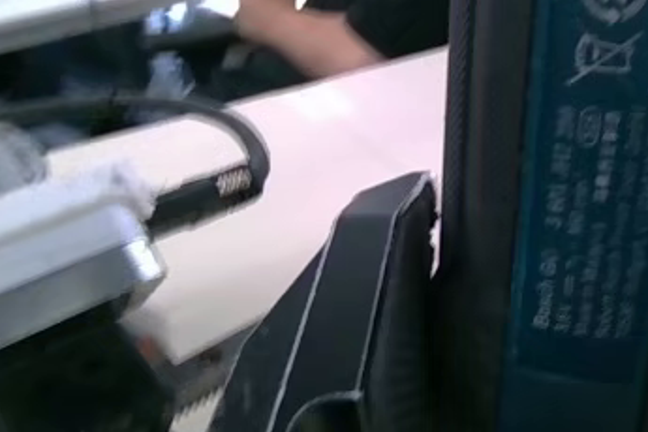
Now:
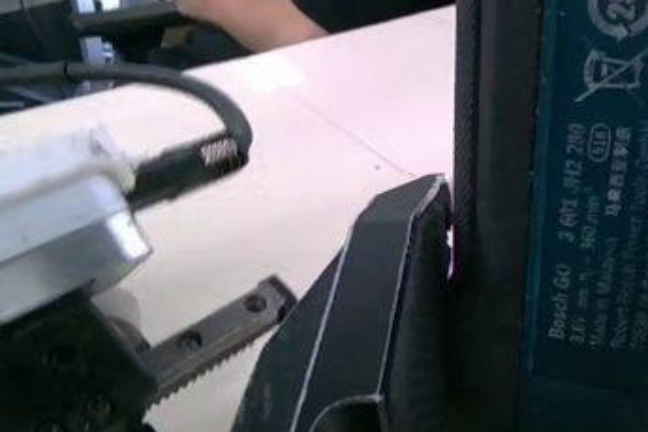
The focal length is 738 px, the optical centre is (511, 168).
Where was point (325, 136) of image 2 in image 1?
[370, 167]
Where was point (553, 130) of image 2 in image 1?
moved
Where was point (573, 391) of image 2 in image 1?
moved
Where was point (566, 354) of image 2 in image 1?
moved
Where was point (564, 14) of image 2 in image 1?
moved
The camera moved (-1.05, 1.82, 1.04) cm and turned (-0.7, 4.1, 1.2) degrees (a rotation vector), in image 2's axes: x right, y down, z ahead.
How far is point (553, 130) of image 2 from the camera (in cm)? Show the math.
Match in image 1: it moved, so can't triangulate
Estimated depth ≈ 6.5 cm
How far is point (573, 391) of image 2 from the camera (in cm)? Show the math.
Match in image 1: it moved, so can't triangulate
Estimated depth ≈ 7.5 cm
